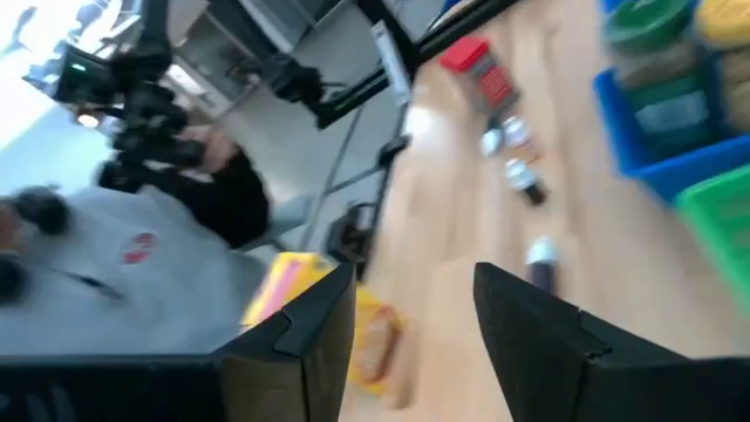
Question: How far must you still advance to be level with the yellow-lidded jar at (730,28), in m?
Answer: around 0.097 metres

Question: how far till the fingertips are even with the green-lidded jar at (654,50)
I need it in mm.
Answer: around 136 millimetres

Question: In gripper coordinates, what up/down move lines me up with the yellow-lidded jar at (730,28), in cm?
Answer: up by 7.5 centimetres

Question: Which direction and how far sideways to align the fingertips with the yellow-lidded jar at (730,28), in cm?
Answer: right by 15.1 centimetres

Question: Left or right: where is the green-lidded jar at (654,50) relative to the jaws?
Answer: right

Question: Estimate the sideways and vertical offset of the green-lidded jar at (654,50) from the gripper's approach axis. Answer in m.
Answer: right by 0.145 metres; up by 0.069 metres

